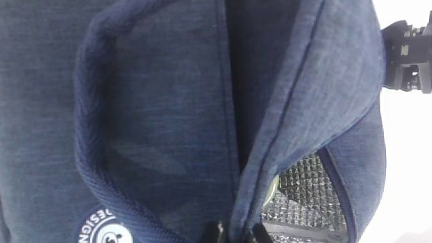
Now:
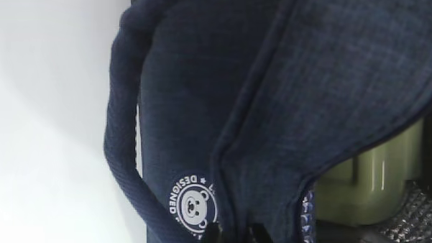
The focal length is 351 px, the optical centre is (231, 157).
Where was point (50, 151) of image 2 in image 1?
out of view
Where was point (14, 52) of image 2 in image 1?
out of view
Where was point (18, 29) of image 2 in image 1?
out of view
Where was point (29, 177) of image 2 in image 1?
out of view
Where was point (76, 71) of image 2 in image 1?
out of view
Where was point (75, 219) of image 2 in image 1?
out of view
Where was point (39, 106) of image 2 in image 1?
out of view
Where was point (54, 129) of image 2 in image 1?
out of view
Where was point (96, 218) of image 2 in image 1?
out of view
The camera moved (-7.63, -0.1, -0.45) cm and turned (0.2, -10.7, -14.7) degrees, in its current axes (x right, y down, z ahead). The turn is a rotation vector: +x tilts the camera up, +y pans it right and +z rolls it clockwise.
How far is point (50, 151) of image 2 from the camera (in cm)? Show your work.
Same point in image 1: out of view, so can't triangulate
Estimated depth ~ 18.4 cm
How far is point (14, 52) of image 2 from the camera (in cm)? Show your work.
Same point in image 1: out of view, so can't triangulate
Estimated depth ~ 17.0 cm
